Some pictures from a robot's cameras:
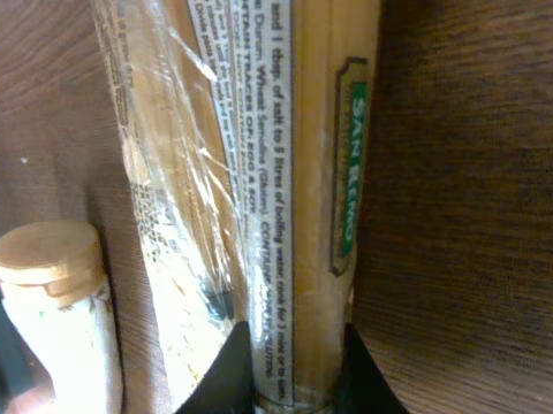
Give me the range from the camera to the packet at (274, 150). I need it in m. 0.057 m
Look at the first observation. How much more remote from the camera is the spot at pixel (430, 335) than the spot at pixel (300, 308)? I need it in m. 0.025 m
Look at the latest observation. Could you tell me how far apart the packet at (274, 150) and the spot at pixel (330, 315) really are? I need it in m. 0.031 m
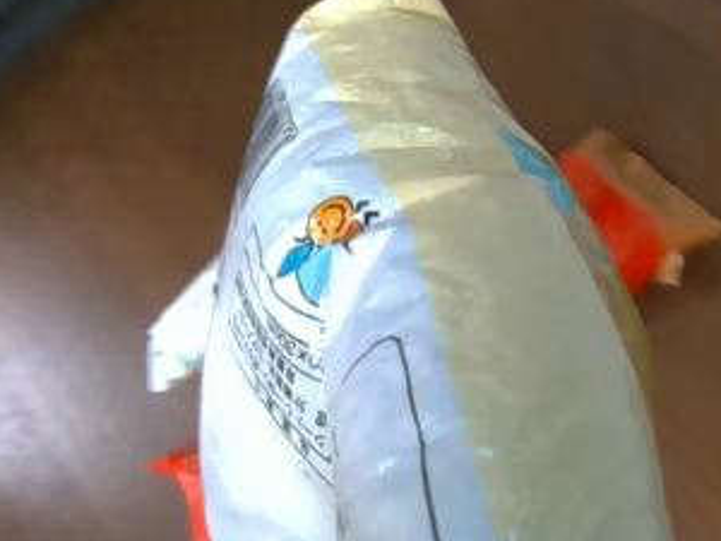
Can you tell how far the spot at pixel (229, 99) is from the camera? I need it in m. 0.570 m
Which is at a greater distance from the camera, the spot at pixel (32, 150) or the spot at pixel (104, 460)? the spot at pixel (32, 150)
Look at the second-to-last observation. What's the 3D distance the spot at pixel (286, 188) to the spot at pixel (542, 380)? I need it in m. 0.069 m
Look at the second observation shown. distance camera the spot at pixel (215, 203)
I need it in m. 0.527 m
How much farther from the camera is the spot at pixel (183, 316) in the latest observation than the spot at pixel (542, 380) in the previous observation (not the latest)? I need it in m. 0.395 m
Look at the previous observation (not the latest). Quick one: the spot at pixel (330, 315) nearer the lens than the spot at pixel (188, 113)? yes
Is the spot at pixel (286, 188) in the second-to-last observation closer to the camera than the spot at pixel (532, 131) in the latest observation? yes
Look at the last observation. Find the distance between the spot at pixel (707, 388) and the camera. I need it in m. 0.370 m
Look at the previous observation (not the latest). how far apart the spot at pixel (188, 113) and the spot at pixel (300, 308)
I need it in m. 0.075 m
